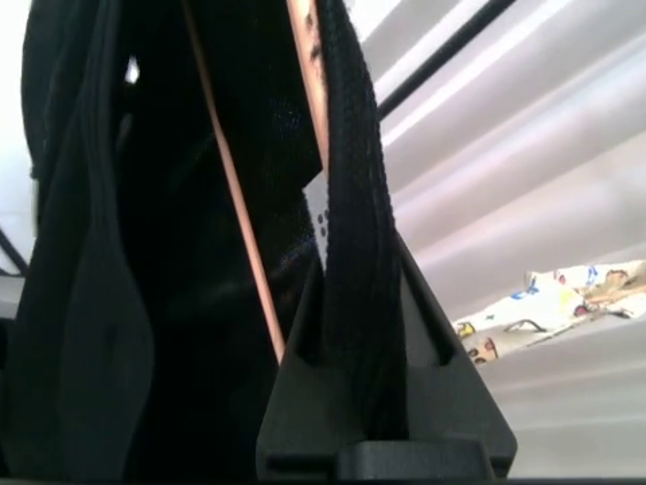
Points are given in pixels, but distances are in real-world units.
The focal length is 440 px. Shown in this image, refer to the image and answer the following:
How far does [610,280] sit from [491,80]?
78.2 cm

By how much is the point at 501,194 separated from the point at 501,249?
0.136 meters

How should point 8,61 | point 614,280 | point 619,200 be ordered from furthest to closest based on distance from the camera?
point 8,61 → point 619,200 → point 614,280

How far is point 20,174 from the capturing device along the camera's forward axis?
42.48 inches

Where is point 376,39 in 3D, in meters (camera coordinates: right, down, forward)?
(0.172, -0.652, 1.393)

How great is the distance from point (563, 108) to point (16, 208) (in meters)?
1.300

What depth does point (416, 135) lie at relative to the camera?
50.15 inches

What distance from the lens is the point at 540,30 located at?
97.8 centimetres

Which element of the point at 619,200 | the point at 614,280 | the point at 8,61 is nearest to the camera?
the point at 614,280

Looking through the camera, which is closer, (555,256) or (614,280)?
(614,280)

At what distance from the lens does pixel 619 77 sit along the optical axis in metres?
0.859

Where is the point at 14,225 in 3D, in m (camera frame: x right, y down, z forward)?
(-0.746, -0.041, 1.034)

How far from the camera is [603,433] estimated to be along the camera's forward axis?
34.66 inches

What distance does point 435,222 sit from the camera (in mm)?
1245

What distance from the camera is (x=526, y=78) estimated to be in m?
1.012

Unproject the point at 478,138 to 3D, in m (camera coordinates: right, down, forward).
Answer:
(0.409, -0.274, 1.139)

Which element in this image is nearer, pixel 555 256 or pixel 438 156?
pixel 555 256

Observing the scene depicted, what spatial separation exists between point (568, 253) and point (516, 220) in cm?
14.8

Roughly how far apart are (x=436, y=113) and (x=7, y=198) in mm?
1132

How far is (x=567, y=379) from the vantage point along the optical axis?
0.950 metres

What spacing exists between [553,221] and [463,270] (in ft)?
0.887

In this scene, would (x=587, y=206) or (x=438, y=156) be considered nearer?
(x=587, y=206)

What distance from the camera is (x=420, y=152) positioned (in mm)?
1280
